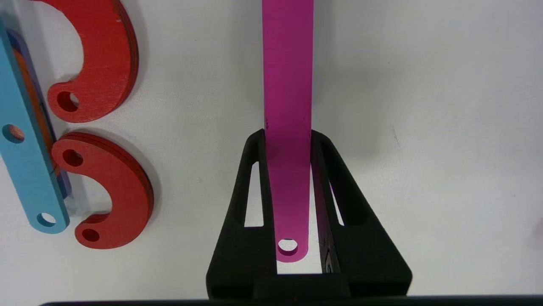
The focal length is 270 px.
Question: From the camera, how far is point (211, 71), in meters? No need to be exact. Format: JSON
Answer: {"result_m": 0.13}

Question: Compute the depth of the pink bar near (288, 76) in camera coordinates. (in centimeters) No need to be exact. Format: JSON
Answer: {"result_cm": 10}

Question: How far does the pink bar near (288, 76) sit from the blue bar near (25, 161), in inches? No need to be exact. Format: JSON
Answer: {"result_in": 5}

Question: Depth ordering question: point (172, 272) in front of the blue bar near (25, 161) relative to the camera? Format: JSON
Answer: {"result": false}

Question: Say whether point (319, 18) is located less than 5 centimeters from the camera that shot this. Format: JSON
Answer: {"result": false}

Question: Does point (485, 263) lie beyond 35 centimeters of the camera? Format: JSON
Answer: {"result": false}

